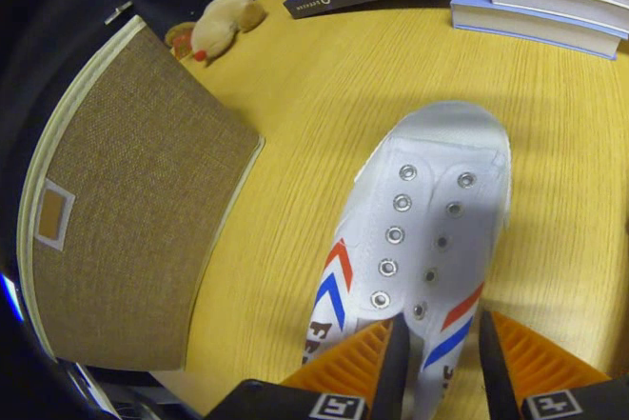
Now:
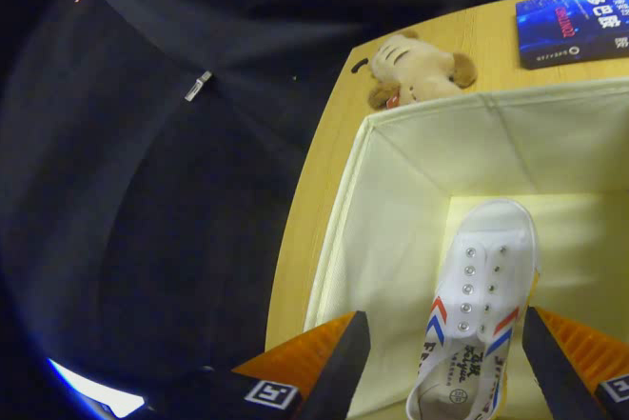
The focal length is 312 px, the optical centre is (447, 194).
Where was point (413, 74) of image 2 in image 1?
[205, 18]
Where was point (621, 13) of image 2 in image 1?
out of view
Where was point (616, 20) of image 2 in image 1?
out of view
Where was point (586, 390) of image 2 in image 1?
on the gripper
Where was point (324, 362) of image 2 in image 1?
on the gripper
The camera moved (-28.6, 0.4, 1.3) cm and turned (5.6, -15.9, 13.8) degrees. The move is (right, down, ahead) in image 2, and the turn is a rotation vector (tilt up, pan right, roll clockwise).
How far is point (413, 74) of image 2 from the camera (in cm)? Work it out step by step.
Same point in image 1: (205, 18)
Lens distortion: too large to triangulate
Depth ≈ 40.8 cm
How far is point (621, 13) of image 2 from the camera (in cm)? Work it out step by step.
Same point in image 1: out of view, so can't triangulate
Depth ≈ 30.0 cm
